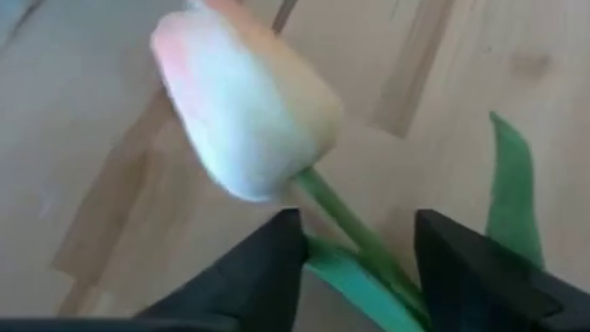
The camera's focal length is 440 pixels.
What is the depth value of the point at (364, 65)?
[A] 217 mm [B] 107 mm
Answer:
B
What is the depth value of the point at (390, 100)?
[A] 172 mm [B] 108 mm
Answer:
B
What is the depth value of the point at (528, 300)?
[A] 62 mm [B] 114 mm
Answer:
A
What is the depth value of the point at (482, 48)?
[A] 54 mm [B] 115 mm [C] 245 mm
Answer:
B
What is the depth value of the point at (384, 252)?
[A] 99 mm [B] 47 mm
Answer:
A
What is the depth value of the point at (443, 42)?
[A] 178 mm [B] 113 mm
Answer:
B
